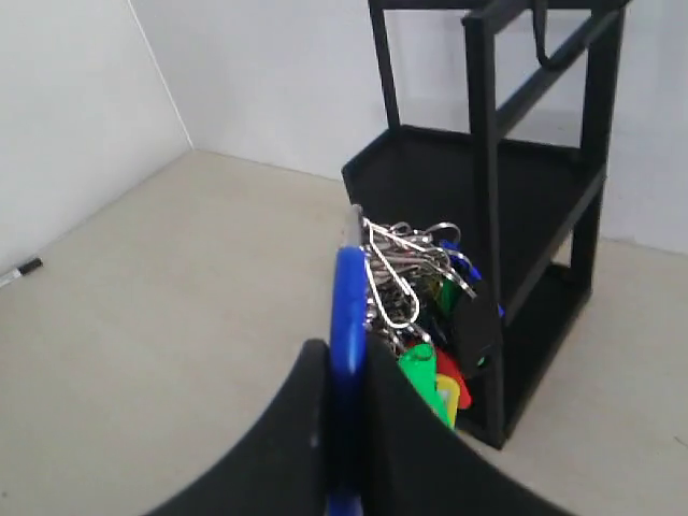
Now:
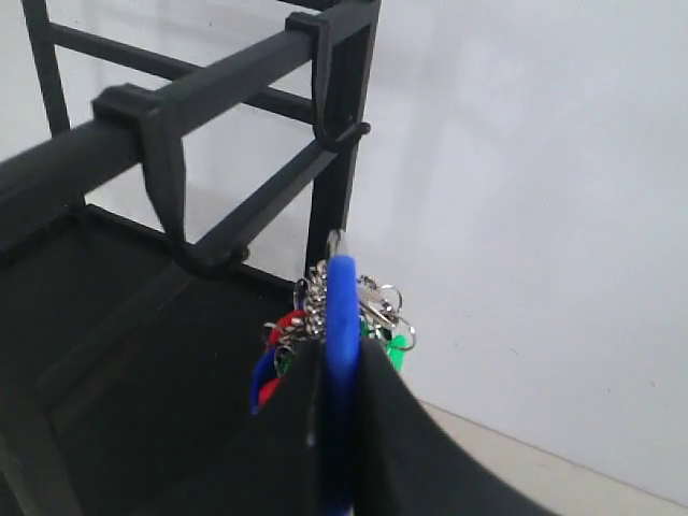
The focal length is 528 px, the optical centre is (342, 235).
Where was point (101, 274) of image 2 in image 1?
[423, 164]
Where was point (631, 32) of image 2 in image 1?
out of view
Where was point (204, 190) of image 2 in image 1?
hidden
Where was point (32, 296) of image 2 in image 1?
[384, 179]
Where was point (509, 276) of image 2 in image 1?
out of view
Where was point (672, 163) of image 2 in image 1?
out of view
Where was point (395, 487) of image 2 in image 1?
on the gripper
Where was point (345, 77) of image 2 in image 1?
out of view
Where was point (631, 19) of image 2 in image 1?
out of view
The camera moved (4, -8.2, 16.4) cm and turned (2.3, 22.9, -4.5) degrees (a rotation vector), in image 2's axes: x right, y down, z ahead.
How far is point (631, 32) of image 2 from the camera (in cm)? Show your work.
Match in image 1: out of view, so can't triangulate
Depth ≈ 30.4 cm
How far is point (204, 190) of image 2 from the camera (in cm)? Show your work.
Match in image 1: hidden, so can't triangulate
Depth ≈ 50.7 cm
